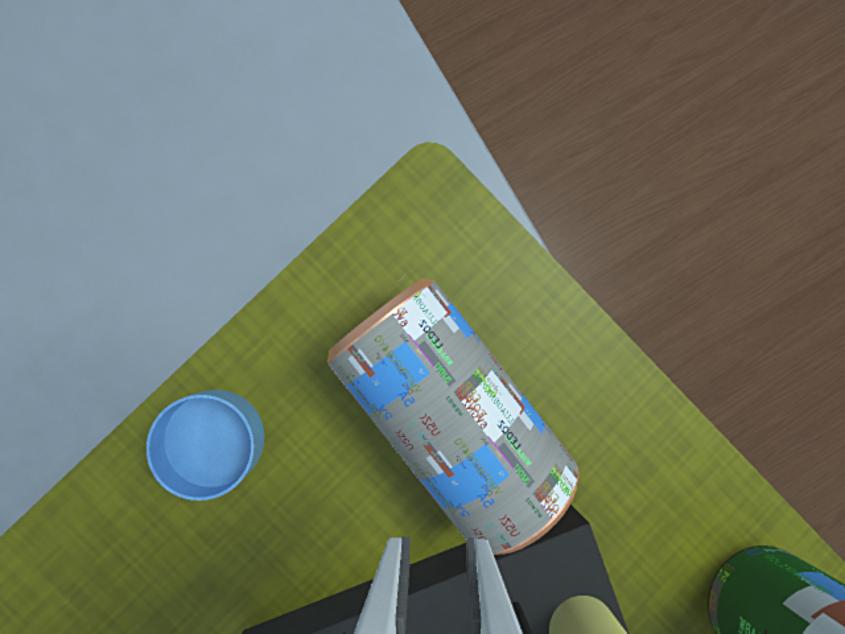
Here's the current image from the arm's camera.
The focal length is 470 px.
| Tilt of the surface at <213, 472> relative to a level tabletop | 0° |
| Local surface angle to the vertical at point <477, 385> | 60° |
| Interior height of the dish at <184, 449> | 15 millimetres |
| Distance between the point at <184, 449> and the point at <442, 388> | 153 millimetres |
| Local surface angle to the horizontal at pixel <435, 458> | 34° |
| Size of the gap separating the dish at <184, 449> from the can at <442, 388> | 54 millimetres |
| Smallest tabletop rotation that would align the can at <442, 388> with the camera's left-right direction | 52° |
